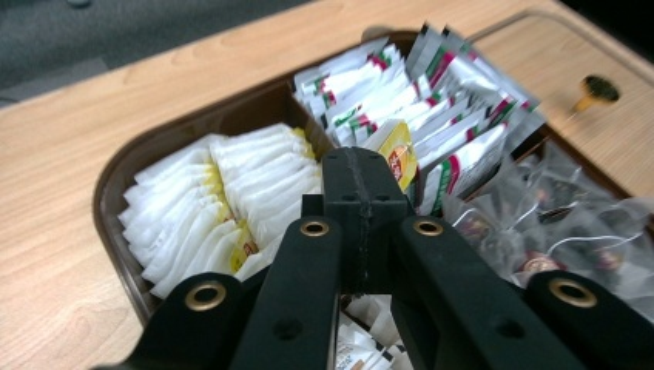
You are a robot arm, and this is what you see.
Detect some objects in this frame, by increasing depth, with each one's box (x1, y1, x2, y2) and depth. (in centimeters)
- white paper packet: [418, 125, 506, 216], 19.2 cm
- brown plastic tray: [93, 31, 629, 325], 21.7 cm
- brass knob: [572, 76, 620, 113], 29.1 cm

